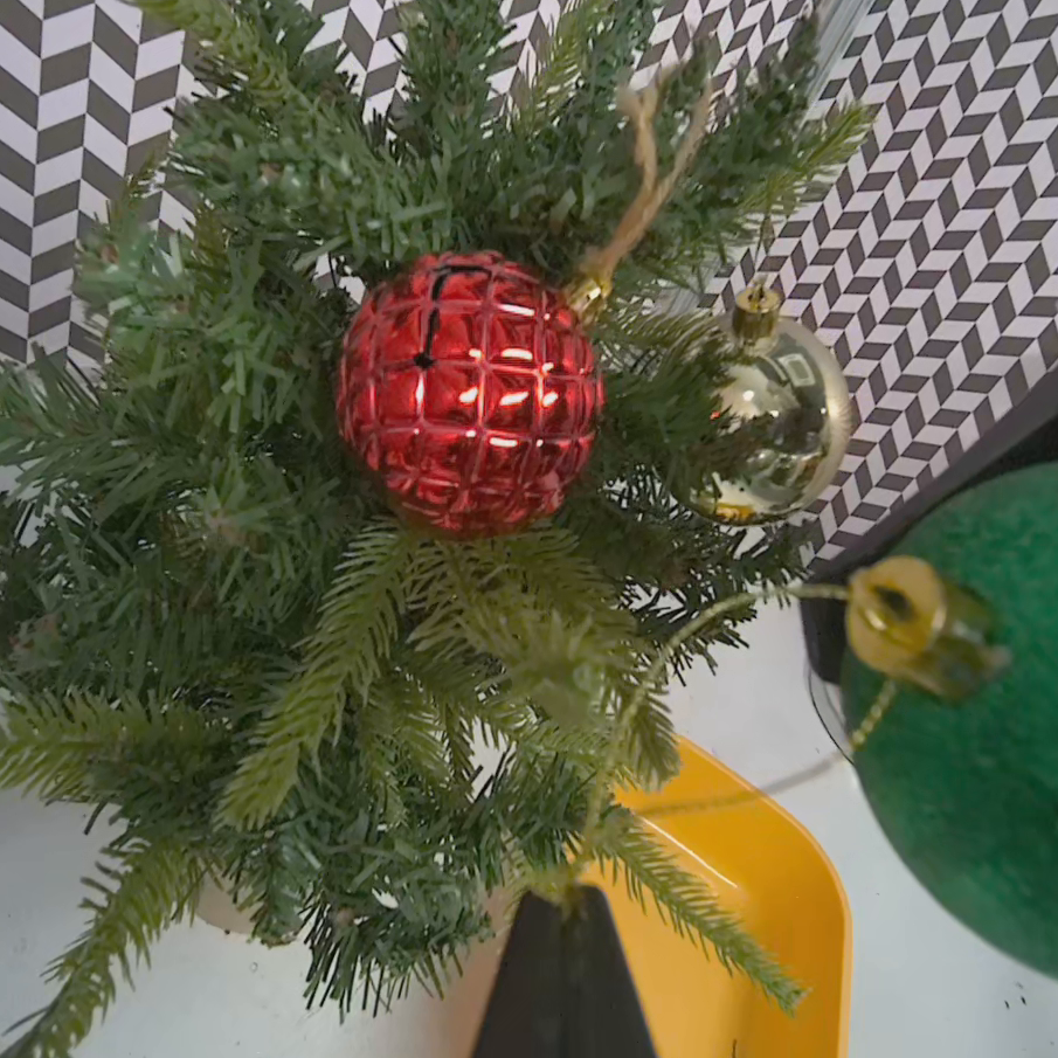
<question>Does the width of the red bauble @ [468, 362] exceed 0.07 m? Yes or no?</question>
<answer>no</answer>
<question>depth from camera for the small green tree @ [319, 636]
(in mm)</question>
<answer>158 mm</answer>
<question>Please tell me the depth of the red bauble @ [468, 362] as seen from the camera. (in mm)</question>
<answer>141 mm</answer>
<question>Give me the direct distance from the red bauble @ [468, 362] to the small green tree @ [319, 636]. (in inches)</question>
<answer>2.4 in</answer>
